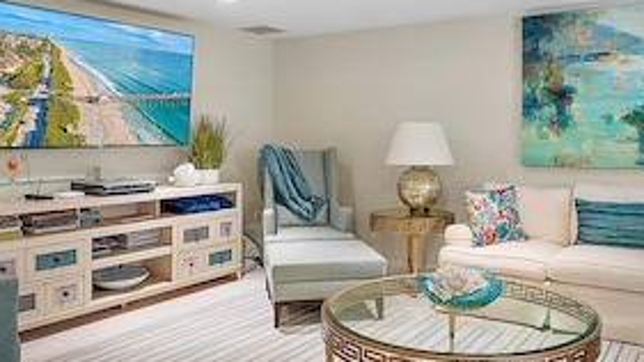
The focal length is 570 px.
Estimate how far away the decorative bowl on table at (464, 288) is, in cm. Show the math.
Edge pixels: (417, 286), (502, 286)
Actual size ≈ 36.4 cm
Size in the image = 502 − 417 = 85 px
Distance from the camera = focal length × actual size ÷ size in the image = 570 × 36.4 ÷ 85 = 244.1 cm
